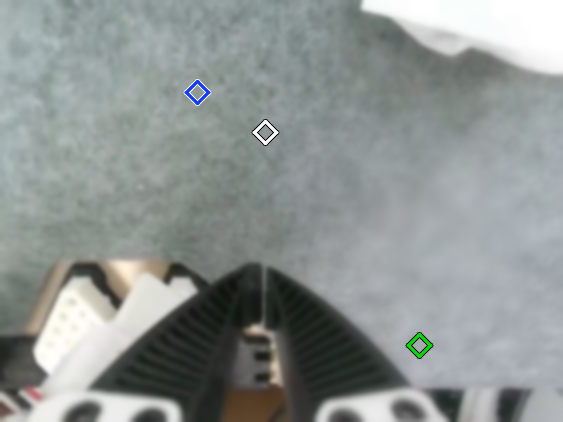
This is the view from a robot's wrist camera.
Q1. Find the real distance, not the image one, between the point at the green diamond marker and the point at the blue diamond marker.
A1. approx. 200 mm

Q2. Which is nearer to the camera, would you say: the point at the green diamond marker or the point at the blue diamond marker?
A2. the point at the blue diamond marker

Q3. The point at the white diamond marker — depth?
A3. approx. 199 mm

